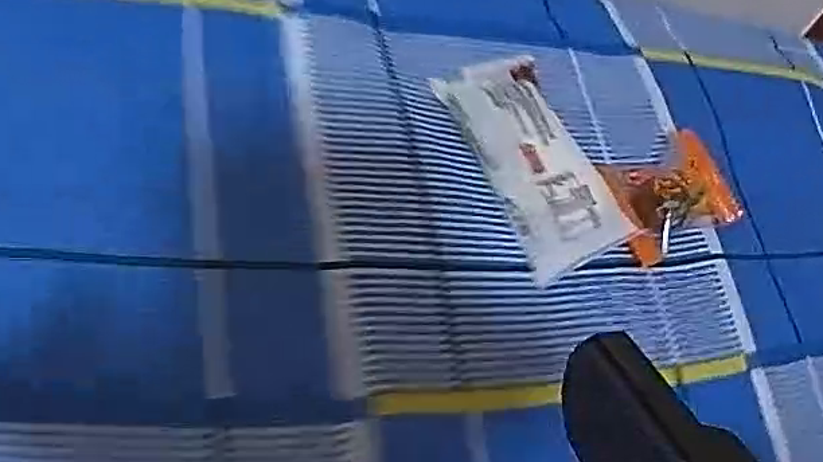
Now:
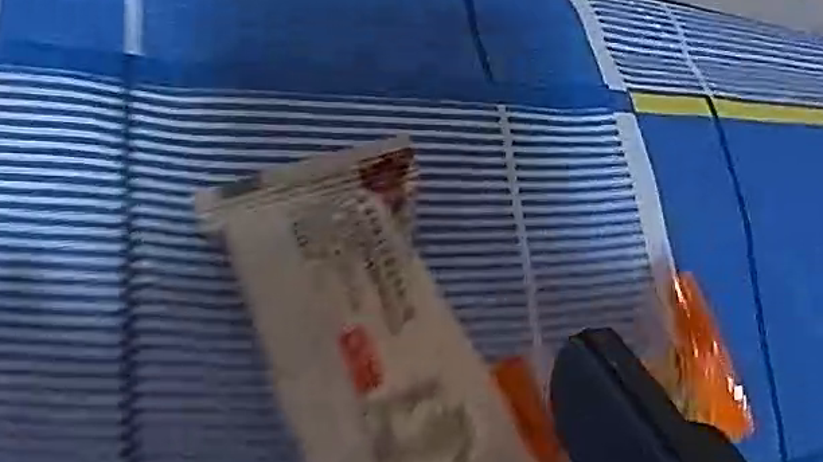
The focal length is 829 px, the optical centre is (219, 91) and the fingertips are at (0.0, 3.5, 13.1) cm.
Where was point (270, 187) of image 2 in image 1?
[467, 76]
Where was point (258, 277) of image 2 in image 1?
[472, 117]
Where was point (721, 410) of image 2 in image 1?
[720, 208]
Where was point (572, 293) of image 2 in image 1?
[623, 145]
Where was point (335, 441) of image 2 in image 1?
[527, 199]
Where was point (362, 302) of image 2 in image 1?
[527, 130]
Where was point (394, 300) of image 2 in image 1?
[543, 128]
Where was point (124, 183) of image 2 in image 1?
[389, 75]
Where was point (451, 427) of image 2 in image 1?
[583, 194]
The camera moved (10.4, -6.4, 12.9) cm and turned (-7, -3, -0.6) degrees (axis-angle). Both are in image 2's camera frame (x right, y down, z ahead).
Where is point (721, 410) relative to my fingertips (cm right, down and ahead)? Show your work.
In image 1: (720, 208)
Lens distortion: too large to triangulate
Estimated depth ≈ 16.6 cm
Right of the camera ≈ 12.4 cm
Down from the camera ≈ 7.9 cm
From the fingertips = (right, down, depth) - fingertips = (12.4, 7.9, 16.6) - (0.0, 3.5, 13.1) = (12.4, 4.4, 3.5) cm
Between the fingers? no
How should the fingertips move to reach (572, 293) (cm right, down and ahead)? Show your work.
In image 1: (623, 145)
Lens distortion: large, but it has little effect on this depth
Corrected for the turn = (623, 145) rotated by (7, 3, 0.6) degrees = (678, 48)
Parallax in y = 48 - 293 = -245 px
Pixels from centre = 48 - 91 = -43 px
Depth = (focal length × move down - pixels from centre × move ahead) / parallax = (829 × (-6.4) - (-43) × 12.9) / (-245) = (-5305.6 - (-554.7)) / (-245) = -4750.9 / (-245) = 19.4 cm
Right of the camera ≈ 9.0 cm
Down from the camera ≈ 5.2 cm
From the fingertips = (right, down, depth) - fingertips = (9.0, 5.2, 19.4) - (0.0, 3.5, 13.1) = (9.0, 1.7, 6.3) cm
Between the fingers? no
